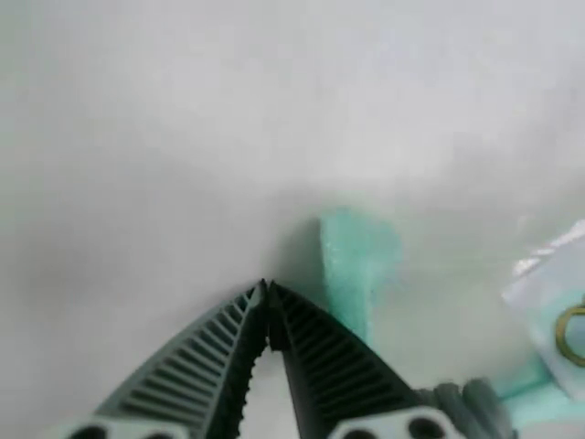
Q1. how far away is the point at <342, 75> from the camera in this shot
Use a full sentence.
A1. The image puts the point at <342, 75> at a depth of 119 mm.

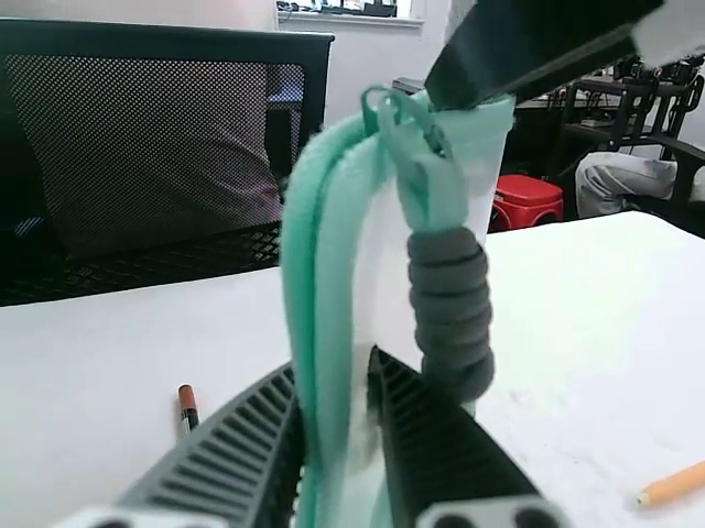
Q2. how far away is the grey rubbery pen grip at pixel <451, 303> from the camera in this shot
Use a full sentence.
A2. The image puts the grey rubbery pen grip at pixel <451, 303> at a depth of 100 mm.

